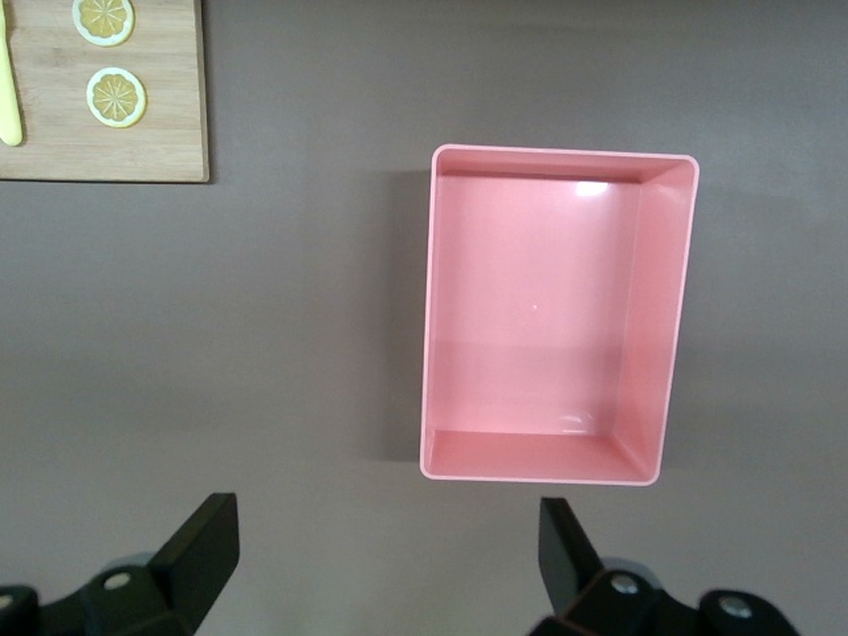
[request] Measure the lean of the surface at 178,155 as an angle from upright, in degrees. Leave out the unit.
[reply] 86
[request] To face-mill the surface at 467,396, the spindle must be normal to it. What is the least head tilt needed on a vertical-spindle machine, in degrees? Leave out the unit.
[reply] 1
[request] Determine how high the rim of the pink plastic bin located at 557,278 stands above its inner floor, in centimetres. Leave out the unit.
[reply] 9.7
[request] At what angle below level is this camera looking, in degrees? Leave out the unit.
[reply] 80
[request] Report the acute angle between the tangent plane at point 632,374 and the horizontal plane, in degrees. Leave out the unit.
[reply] 87
